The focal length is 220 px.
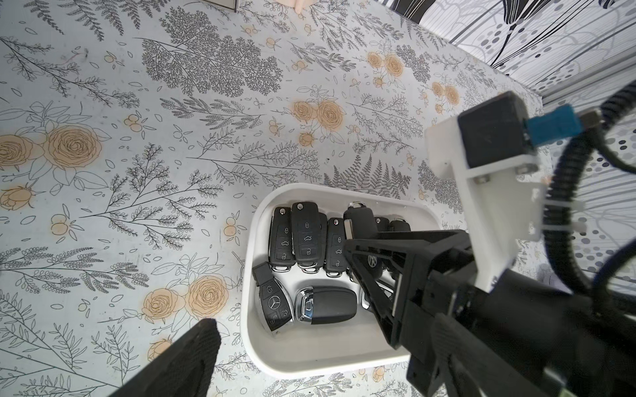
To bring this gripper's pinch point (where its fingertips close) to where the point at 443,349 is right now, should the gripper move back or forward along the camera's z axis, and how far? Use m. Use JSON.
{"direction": "back", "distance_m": 0.019}

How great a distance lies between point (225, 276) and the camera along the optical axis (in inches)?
9.66

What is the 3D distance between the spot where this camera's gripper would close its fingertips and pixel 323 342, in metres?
0.183

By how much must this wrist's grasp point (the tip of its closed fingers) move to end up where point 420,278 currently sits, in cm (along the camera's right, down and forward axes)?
(5.6, -0.9, 3.1)

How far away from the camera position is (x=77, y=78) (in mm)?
221

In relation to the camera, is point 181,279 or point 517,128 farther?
point 181,279

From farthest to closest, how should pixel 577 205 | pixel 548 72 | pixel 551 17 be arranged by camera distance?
pixel 548 72 > pixel 551 17 > pixel 577 205

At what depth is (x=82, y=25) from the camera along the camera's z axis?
0.229 m

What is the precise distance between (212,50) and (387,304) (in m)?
0.327

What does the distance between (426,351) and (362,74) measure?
1.236 feet

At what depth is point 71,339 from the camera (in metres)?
0.191

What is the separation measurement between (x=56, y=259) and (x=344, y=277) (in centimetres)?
28.5

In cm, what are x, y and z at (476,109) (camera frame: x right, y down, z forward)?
(8.1, -4.4, 11.6)

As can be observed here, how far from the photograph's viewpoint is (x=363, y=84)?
1.197 feet

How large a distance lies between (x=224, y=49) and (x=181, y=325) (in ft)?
0.993

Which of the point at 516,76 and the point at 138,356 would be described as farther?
the point at 516,76

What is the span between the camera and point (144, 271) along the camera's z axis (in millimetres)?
218

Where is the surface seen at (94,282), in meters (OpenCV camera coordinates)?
(-0.206, 0.070, 0.203)

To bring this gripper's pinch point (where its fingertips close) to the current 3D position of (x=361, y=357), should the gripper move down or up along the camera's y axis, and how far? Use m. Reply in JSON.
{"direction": "down", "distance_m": 0.099}

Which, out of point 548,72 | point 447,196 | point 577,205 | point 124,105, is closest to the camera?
point 577,205

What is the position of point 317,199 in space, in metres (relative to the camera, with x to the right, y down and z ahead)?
(-0.005, -0.001, 0.259)

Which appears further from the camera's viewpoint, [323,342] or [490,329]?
[323,342]

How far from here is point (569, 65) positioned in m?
0.572

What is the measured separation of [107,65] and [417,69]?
460 mm

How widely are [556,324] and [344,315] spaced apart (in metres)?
0.206

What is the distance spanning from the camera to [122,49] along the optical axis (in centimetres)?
24.0

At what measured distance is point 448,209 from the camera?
0.398 metres
